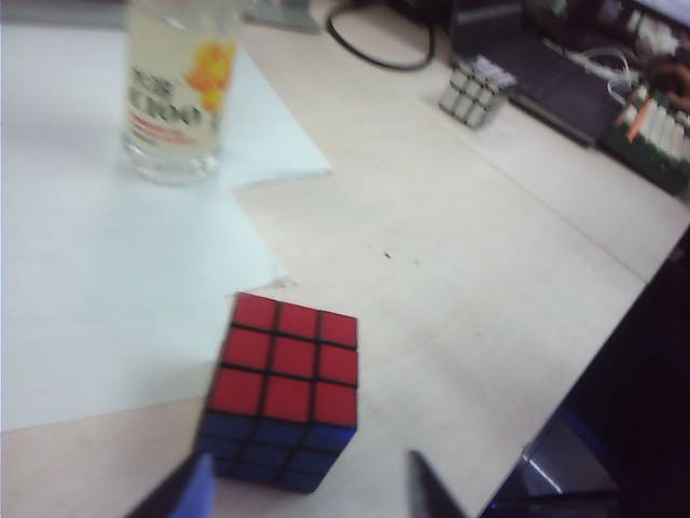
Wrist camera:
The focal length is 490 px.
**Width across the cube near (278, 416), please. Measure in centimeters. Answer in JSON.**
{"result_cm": 5.6}

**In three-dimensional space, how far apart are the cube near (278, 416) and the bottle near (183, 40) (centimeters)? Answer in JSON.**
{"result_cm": 20.6}

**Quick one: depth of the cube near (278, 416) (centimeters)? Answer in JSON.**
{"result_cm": 18.0}

